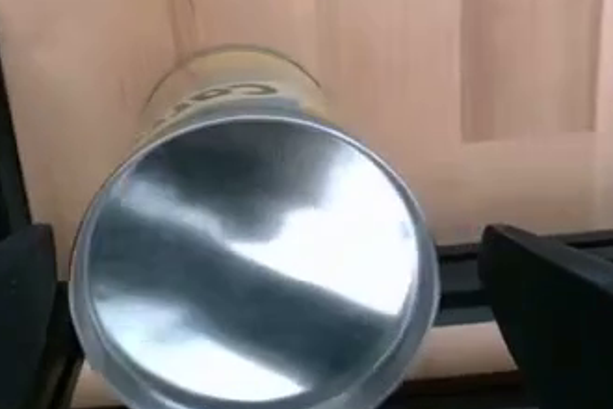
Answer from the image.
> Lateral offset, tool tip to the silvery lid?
0.4 centimetres left
